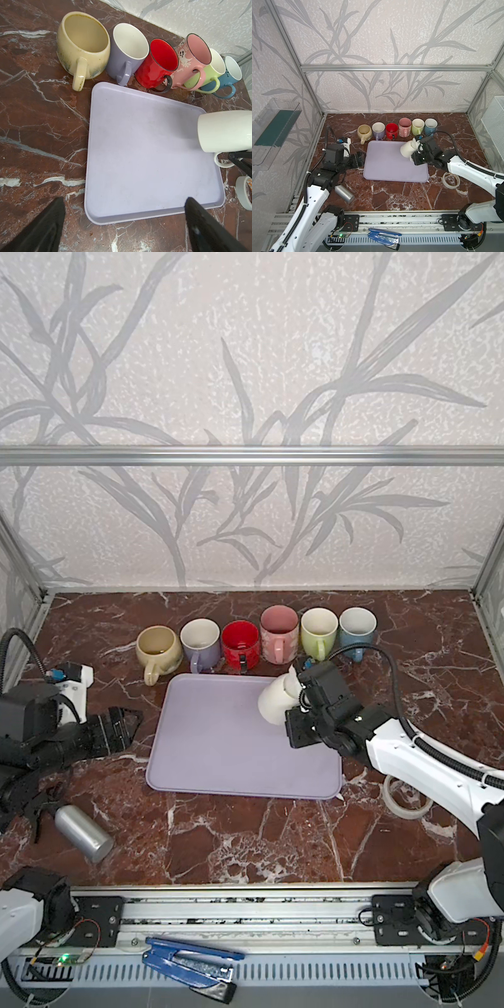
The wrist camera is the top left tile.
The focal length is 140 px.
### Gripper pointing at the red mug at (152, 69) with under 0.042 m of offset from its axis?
no

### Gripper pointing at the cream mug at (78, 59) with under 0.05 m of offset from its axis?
no

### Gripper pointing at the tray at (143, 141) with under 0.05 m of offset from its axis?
no

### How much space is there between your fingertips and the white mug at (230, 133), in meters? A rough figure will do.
0.28 m

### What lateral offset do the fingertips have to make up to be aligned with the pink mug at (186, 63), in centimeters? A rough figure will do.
15 cm right

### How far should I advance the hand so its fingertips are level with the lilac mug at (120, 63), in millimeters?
267 mm

